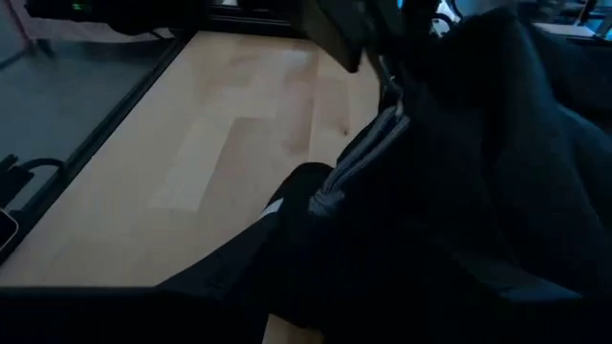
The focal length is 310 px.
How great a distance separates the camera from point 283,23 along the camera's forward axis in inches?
19.63

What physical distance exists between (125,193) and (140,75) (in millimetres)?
210

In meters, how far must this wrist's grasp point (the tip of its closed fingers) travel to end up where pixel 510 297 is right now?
0.060

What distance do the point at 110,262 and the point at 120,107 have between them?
0.207 meters

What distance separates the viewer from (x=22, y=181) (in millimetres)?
242

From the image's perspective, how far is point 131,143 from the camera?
310 millimetres

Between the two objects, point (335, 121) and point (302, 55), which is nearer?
point (335, 121)

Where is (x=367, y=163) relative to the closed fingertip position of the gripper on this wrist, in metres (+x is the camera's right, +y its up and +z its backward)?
(0.011, 0.022, -0.002)

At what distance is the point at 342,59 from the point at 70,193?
0.900 feet

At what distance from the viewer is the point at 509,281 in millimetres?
61

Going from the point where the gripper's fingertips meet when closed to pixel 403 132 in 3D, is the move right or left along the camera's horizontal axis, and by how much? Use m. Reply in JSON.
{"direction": "right", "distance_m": 0.022}

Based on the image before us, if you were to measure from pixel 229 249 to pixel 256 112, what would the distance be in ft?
0.979

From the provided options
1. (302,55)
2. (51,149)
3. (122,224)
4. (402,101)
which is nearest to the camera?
(402,101)

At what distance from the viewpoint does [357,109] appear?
1.222 feet

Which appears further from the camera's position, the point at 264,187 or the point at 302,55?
the point at 302,55

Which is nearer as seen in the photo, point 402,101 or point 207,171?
point 402,101

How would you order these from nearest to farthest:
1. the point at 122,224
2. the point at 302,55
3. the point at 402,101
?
the point at 402,101, the point at 122,224, the point at 302,55

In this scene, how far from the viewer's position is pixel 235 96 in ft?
1.243

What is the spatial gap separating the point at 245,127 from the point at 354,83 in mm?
168

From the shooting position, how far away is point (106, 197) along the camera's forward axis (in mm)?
261

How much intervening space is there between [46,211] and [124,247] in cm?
8.1

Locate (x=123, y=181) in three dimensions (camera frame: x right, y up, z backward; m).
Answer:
(-0.165, -0.006, -0.275)

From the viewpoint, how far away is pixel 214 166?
29.3 cm

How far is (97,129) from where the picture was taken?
32.4 cm

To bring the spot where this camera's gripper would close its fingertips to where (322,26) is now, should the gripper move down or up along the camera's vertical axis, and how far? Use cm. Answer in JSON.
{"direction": "up", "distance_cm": 6.6}

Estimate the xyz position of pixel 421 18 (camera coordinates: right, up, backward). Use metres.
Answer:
(0.178, 0.246, -0.487)

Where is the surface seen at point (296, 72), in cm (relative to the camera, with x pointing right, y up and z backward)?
(-1.6, 14.1, -42.9)
